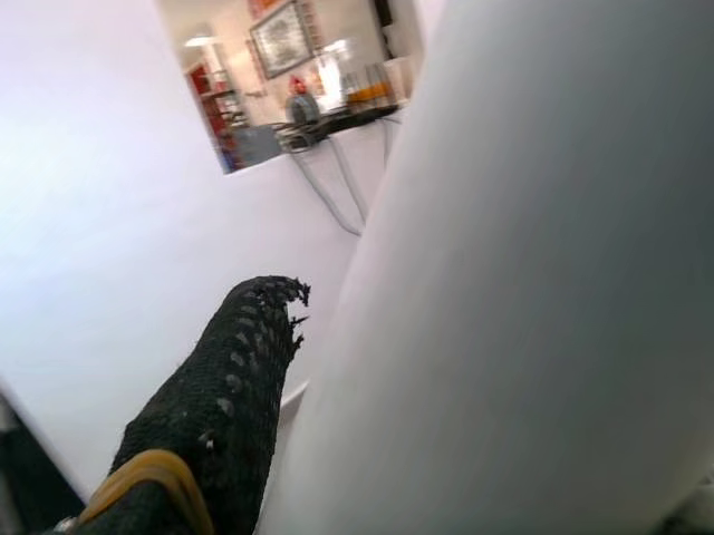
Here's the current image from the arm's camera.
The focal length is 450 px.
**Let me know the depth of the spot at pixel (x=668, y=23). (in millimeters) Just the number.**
42

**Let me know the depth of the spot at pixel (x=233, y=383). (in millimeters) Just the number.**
65

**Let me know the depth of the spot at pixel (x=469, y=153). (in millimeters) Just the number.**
50

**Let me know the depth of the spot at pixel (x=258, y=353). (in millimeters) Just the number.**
71

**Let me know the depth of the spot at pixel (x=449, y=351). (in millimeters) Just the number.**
51

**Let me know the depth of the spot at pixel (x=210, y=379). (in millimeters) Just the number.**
65

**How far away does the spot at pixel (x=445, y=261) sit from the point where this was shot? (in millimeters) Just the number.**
51

